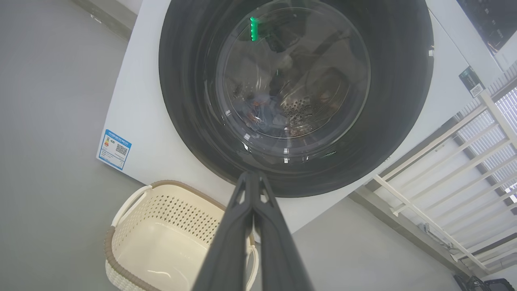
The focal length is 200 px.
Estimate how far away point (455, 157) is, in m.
1.202
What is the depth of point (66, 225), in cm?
38.5
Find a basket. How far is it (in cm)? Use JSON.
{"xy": [164, 225], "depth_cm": 50.4}
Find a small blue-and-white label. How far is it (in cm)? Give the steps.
Position in the image: (115, 146)
Endpoints: (101, 145), (127, 154)
Size in pixels = sqrt((127 - 101)**2 + (154 - 145)**2) = 28 px
Real size ~ 7.1 cm
Distance = focal length * real size / size in pixels = 200 * 7.1 / 28 = 50.7 cm
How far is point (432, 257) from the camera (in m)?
1.413
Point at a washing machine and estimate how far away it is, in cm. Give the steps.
Position in the image: (295, 89)
Endpoints: (107, 115), (452, 115)
Size in pixels = 452 - 107 = 345 px
Real size ~ 73.3 cm
Distance = focal length * real size / size in pixels = 200 * 73.3 / 345 = 42.5 cm
